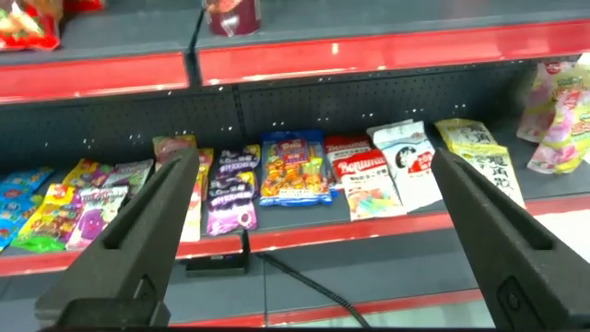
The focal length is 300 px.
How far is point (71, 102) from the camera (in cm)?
70.9
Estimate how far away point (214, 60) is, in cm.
35.0
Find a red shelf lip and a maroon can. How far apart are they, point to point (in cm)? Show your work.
Red shelf lip: pixel (417, 50), depth ~ 36.3 cm
Maroon can: pixel (232, 14), depth ~ 34.2 cm
Offset in the image plane ~ 22.0 cm
Depth offset = 36.3 - 34.2 = 2.1 cm
Straight-line distance = sqrt(offset in the image plane**2 + depth offset**2) = sqrt(22.0**2 + 2.1**2) = 22.1 cm
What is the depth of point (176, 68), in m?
0.354
